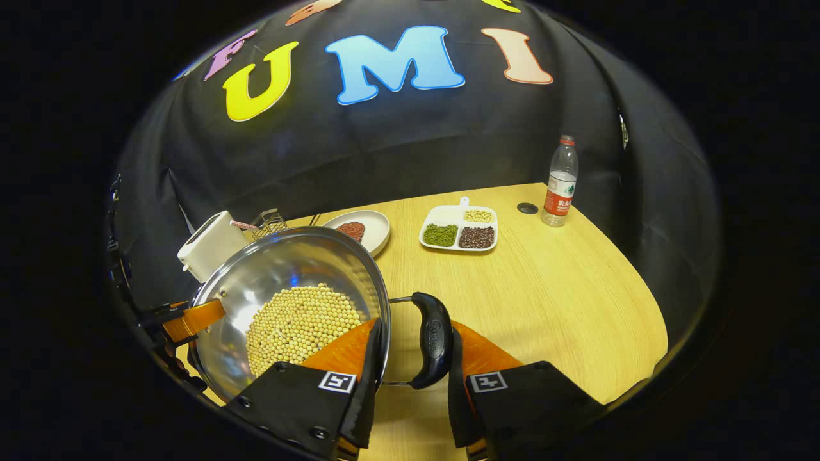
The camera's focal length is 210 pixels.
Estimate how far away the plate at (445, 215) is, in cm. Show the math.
True span ≈ 16.3 cm
Opposite edges: (425, 220), (497, 227)
Span in pixels = √((497 - 425)² + (227 - 220)²) = 72 px
Depth = focal length · true span / span in pixels = 210 · 16.3 / 72 = 47.5 cm
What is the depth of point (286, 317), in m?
0.195
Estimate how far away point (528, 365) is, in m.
0.062
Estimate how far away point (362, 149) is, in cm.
54.0
